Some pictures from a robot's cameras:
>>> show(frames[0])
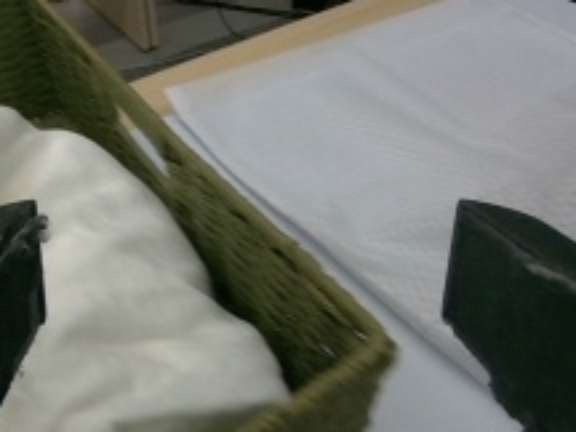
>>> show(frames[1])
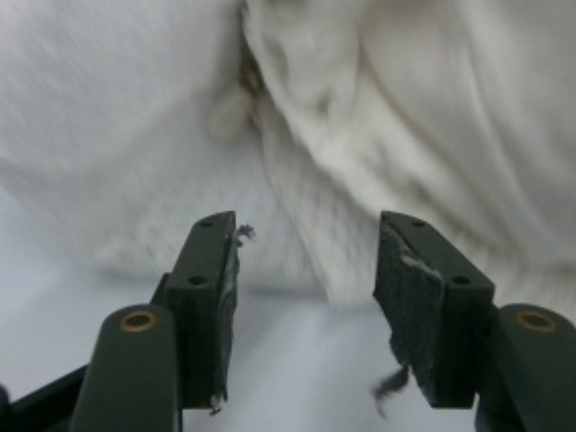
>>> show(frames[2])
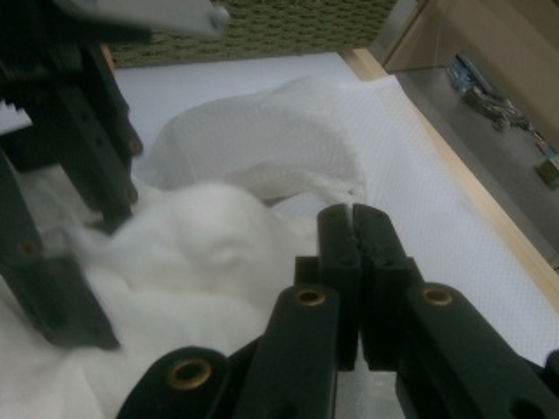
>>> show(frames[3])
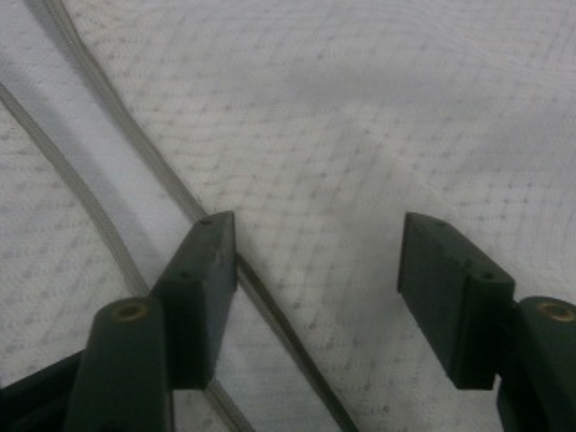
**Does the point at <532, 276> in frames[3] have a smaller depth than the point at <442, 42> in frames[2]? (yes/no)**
yes

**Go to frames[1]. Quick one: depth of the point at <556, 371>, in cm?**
5.7 centimeters

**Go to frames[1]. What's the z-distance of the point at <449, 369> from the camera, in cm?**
7.3 centimeters

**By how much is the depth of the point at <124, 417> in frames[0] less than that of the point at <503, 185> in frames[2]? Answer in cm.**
162.8 centimeters

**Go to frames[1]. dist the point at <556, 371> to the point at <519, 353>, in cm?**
0.5 centimeters

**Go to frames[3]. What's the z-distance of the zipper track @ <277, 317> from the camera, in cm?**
9.9 centimeters

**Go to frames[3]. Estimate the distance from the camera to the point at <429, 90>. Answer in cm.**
15.0 centimeters

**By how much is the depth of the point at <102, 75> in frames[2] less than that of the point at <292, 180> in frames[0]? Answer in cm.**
26.1 centimeters

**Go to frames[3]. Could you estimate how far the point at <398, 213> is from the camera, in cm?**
13.1 centimeters

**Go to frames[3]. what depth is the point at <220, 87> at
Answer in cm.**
13.8 centimeters

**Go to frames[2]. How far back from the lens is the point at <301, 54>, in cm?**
45.8 centimeters

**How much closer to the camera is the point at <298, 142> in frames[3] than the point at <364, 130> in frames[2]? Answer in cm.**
28.6 centimeters

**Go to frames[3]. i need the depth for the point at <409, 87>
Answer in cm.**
14.9 centimeters

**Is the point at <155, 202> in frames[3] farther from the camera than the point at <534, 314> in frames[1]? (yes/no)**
yes

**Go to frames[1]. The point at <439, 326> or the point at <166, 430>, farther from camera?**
the point at <439, 326>

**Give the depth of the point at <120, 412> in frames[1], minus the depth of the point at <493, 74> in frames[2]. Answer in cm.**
-146.5 centimeters

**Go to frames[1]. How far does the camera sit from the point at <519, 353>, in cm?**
6.0 centimeters

